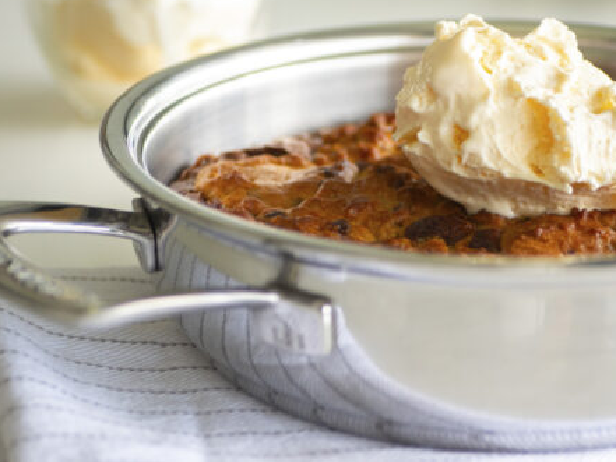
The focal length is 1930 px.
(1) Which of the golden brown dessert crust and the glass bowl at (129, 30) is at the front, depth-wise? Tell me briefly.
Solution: I'd say the golden brown dessert crust.
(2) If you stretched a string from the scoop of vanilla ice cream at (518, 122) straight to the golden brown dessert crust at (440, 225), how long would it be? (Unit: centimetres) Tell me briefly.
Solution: Close to 4.3cm.
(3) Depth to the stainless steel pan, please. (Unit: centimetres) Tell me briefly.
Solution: It's 52.2cm away.
